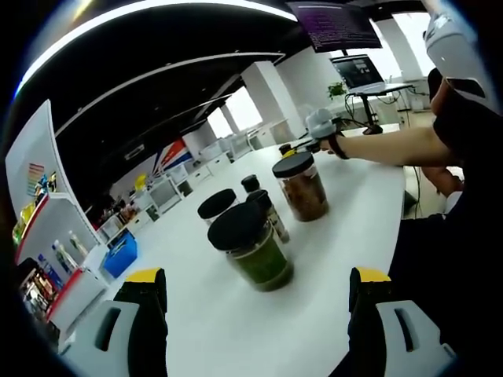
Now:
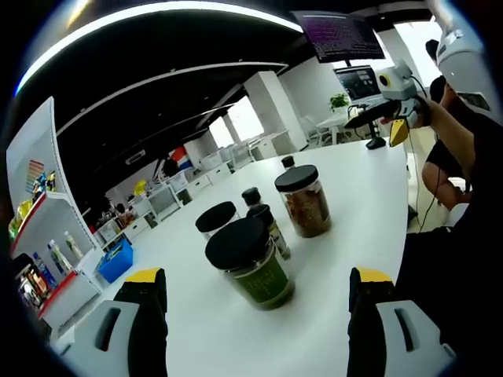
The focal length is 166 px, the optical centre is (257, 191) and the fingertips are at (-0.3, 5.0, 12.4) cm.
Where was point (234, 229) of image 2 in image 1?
[234, 213]
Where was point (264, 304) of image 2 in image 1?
[263, 285]
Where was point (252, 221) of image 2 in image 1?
[251, 206]
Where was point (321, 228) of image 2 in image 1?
[318, 212]
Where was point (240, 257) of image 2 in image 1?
[240, 239]
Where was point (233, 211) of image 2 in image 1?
[232, 197]
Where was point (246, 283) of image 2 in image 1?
[246, 264]
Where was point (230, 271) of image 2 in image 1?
[231, 252]
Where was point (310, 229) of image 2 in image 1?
[308, 213]
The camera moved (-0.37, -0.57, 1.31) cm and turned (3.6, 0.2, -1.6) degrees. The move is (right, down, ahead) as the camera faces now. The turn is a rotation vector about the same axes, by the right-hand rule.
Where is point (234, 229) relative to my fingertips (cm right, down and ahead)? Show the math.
Match in image 1: (234, 213)
Lens distortion: small
Corrected for the turn = (234, 213) rotated by (-3.6, -0.2, 1.6) degrees = (232, 223)
Shift in y = 223 - 229 = -6 px, too small to triangulate
Depth: about 21.6 cm
Right of the camera = (x - centre x) * depth / focal length = (234 - 257) * 21.6 / 166 = -3.0 cm
Down from the camera = (y - centre y) * depth / focal length = (229 - 191) * 21.6 / 166 = 4.9 cm
Offset = (right, down, depth) - fingertips = (-3.0, 4.9, 21.6) - (-0.3, 5.0, 12.4) = (-2.7, -0.1, 9.2) cm
Between the fingers? no
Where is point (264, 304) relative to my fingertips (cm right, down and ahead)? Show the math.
Match in image 1: (263, 285)
Lens distortion: too large to triangulate
Depth: about 19.2 cm
Right of the camera: about 1.0 cm
Down from the camera: about 15.6 cm
Offset = (right, down, depth) - fingertips = (1.0, 15.6, 19.2) - (-0.3, 5.0, 12.4) = (1.3, 10.6, 6.8) cm
Between the fingers? no
